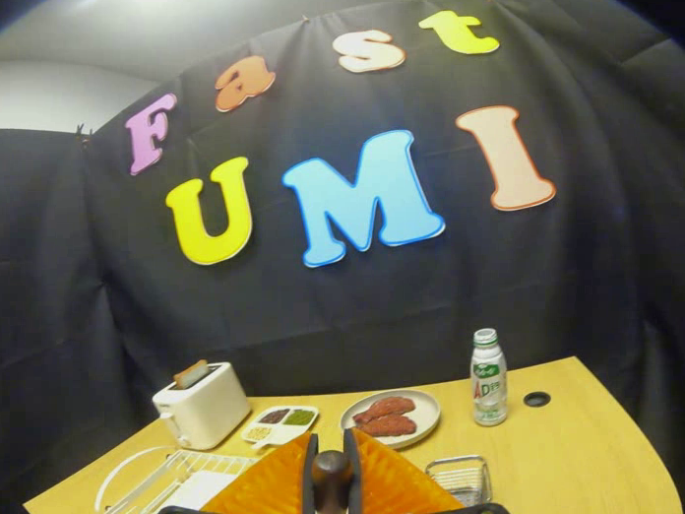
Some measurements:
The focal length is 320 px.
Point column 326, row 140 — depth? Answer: approximately 31.8 inches
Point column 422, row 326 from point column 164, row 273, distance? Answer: approximately 31.7 inches
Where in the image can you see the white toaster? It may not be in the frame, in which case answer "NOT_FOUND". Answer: column 201, row 405
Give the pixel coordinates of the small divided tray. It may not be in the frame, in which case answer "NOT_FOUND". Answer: column 280, row 423
